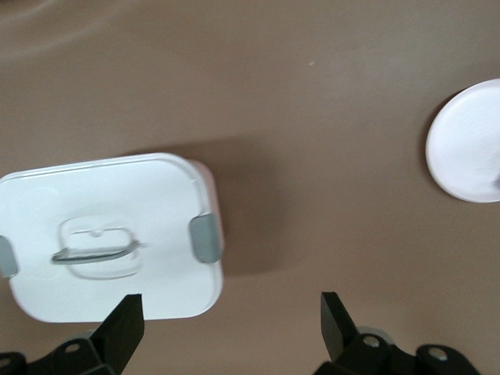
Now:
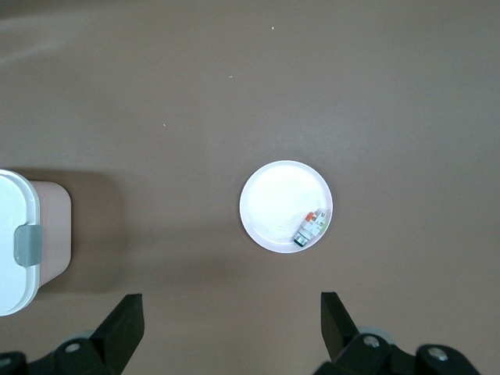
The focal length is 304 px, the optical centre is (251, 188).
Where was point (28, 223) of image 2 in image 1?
[203, 212]
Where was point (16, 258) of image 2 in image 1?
[197, 256]
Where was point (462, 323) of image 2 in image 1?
out of view
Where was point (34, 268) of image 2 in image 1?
[218, 263]
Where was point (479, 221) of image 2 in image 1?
out of view
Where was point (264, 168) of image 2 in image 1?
[458, 96]
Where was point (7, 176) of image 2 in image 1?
[168, 160]
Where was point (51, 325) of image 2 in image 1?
[212, 311]
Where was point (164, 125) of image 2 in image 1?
[312, 63]
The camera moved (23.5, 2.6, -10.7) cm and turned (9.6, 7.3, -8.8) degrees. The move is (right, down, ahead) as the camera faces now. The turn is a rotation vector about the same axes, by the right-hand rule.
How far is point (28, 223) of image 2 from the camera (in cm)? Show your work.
Match in image 1: (203, 212)
Lens distortion: small
Corrected for the turn = (203, 212) rotated by (-9.6, -7.3, 8.8) degrees = (153, 255)
Disparity in x = 153 - 28 = 125 px
Pixels from centre = 153 - 251 = -98 px
Depth = (focal length * move right - pixels from centre * move ahead) / disparity = (304 * 23.5 - (-98) * (-10.7)) / 125 = (7144 - 1048.6) / 125 = 6095.4 / 125 = 48.8 cm
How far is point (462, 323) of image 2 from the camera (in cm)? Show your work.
Match in image 1: out of view, so can't triangulate
Estimated depth ≈ 61.9 cm
